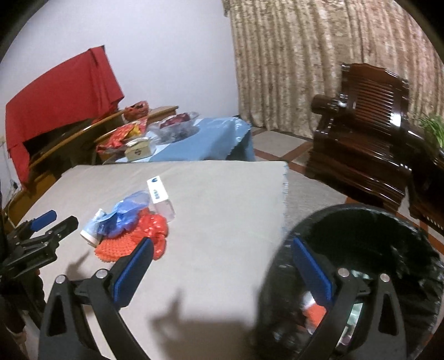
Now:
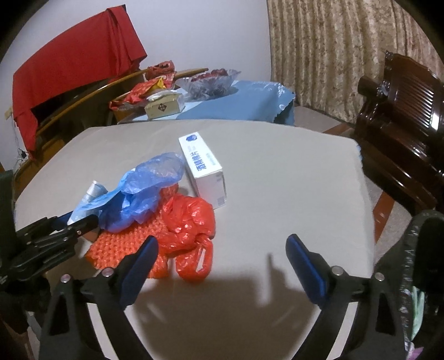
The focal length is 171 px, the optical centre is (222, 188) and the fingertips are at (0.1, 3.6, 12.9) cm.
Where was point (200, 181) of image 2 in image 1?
[157, 205]
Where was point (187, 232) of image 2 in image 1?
[151, 231]
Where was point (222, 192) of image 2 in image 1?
[170, 210]
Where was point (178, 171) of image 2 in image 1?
[147, 200]
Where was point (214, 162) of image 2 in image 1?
[165, 194]
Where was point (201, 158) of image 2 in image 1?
[158, 192]
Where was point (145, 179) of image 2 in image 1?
[129, 205]
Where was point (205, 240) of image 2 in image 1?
[161, 236]
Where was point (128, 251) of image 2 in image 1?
[120, 246]
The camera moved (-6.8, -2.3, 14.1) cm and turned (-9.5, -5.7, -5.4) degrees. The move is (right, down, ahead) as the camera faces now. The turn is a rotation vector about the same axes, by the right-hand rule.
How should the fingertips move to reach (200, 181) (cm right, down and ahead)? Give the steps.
In image 1: (157, 205)
Lens distortion: too large to triangulate
Estimated depth ≈ 17.0 cm
Right of the camera = (x − centre x) × depth ÷ focal length = (200 − 222) × 17.0 ÷ 171 = -2.2 cm
Down from the camera = (y − centre y) × depth ÷ focal length = (181 − 188) × 17.0 ÷ 171 = -0.7 cm
Offset = (right, down, depth) − fingertips = (-2.2, -0.7, 17.0) − (0.1, 3.6, 12.9) = (-2.3, -4.3, 4.1) cm
Between the fingers? no
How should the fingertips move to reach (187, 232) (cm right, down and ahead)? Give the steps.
In image 1: (151, 231)
Lens distortion: too large to triangulate
Estimated depth ≈ 14.8 cm
Right of the camera = (x − centre x) × depth ÷ focal length = (187 − 222) × 14.8 ÷ 171 = -3.0 cm
Down from the camera = (y − centre y) × depth ÷ focal length = (232 − 188) × 14.8 ÷ 171 = 3.8 cm
Offset = (right, down, depth) − fingertips = (-3.0, 3.8, 14.8) − (0.1, 3.6, 12.9) = (-3.1, 0.2, 1.9) cm
Between the fingers? no
